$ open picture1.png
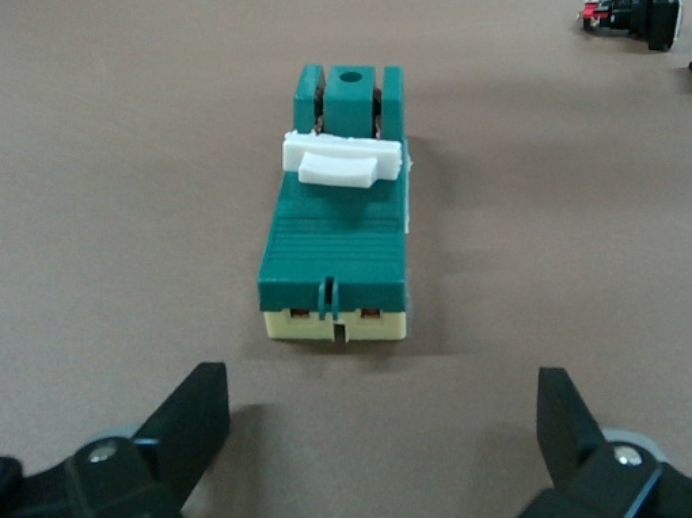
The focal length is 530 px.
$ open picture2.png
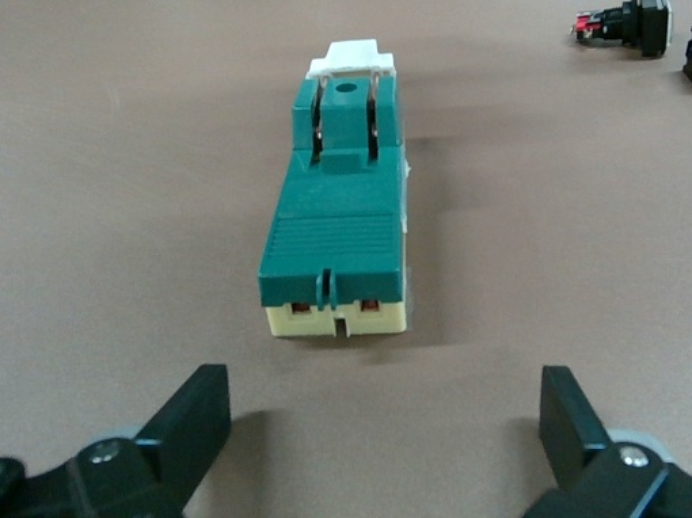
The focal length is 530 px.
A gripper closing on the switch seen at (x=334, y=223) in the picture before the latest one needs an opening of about 1.7 in.
